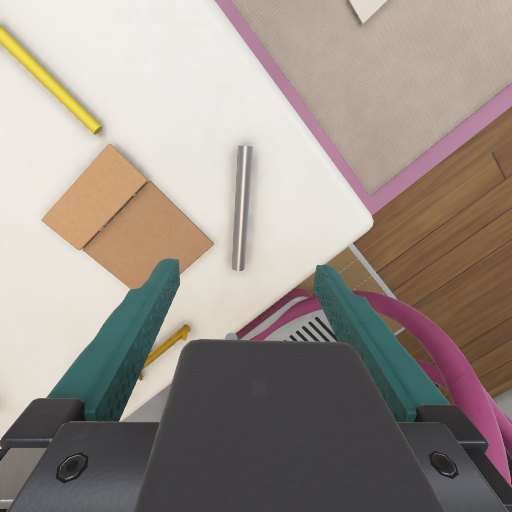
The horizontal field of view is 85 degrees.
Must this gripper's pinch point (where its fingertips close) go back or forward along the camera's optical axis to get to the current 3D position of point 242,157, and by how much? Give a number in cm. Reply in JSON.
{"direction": "forward", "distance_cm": 11.8}

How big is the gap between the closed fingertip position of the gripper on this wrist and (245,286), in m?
0.19

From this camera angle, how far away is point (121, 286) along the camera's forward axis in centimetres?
35.2

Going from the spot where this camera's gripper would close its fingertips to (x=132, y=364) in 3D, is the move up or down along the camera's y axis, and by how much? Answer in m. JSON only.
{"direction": "down", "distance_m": 0.026}

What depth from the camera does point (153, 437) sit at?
5.4 centimetres

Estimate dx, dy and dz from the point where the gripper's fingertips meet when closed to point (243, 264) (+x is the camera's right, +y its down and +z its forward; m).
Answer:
(-0.010, -0.001, 0.166)

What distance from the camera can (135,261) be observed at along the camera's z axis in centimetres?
33.5

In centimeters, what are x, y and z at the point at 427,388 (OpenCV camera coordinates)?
(5.1, 3.9, 8.2)

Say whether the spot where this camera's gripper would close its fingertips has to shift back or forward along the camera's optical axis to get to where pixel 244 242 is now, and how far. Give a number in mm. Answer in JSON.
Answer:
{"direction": "forward", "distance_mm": 155}

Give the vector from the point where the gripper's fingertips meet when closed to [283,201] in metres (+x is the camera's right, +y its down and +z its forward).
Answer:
(0.036, -0.074, 0.153)

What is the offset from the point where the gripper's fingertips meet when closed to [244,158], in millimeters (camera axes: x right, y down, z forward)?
(-7, -112, 119)

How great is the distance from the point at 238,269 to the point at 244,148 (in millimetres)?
135

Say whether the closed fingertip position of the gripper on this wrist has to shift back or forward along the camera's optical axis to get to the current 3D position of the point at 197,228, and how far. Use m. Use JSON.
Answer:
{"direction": "forward", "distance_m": 0.156}

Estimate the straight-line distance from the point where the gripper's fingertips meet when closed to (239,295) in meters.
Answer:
0.20

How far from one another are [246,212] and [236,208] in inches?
0.47

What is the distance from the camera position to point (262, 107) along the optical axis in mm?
284

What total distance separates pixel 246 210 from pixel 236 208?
0.01 metres

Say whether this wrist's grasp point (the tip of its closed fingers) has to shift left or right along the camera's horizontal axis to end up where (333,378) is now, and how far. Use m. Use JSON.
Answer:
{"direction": "right", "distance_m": 0.016}

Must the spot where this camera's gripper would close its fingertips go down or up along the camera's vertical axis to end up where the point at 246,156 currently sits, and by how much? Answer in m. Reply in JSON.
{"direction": "up", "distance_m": 0.113}

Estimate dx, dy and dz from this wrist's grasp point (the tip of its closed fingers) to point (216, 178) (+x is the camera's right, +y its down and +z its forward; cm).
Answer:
(-3.9, -9.7, 14.0)
